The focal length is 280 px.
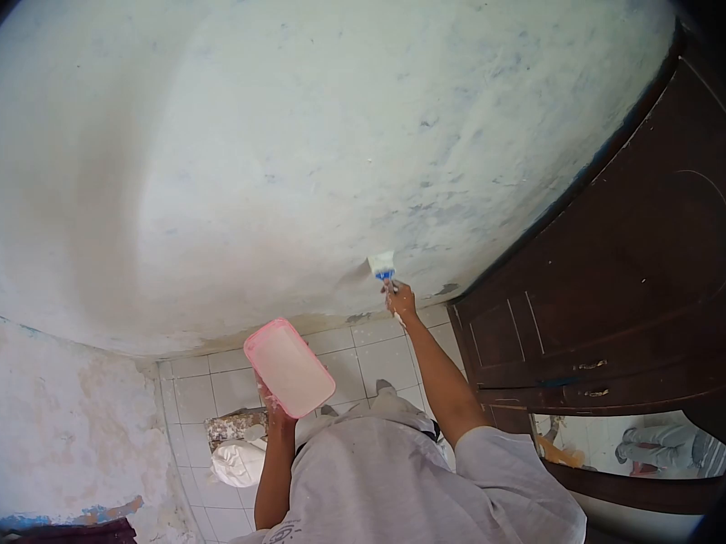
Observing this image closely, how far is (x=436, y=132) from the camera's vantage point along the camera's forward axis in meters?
0.371

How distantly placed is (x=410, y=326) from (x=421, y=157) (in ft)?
1.155

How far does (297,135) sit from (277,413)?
1.619 feet

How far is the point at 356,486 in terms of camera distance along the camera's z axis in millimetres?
274

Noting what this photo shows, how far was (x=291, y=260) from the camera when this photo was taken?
25.42 inches

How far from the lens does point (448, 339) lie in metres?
1.581

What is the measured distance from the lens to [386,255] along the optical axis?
740 millimetres

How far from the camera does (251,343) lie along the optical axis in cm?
51.8

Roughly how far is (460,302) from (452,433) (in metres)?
1.185

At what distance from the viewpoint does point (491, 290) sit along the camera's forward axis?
1166mm

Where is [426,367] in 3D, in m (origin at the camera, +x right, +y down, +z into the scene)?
(0.127, 0.188, 0.520)

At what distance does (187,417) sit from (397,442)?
159.2 centimetres

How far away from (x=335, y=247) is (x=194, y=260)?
0.319 metres

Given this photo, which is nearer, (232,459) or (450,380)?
(450,380)

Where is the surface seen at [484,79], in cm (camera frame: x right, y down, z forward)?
(16.9, -26.0, 28.4)

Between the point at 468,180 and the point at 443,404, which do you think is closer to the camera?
the point at 443,404

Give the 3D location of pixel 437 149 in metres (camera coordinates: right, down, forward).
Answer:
(0.122, -0.198, 0.410)

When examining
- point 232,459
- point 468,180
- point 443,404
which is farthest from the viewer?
point 232,459

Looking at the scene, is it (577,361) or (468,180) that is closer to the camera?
(468,180)

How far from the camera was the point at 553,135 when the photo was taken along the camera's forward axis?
41.7 cm

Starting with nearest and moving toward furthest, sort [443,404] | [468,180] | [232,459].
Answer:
[443,404] → [468,180] → [232,459]

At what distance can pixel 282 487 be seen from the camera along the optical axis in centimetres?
38.5

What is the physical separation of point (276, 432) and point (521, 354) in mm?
943
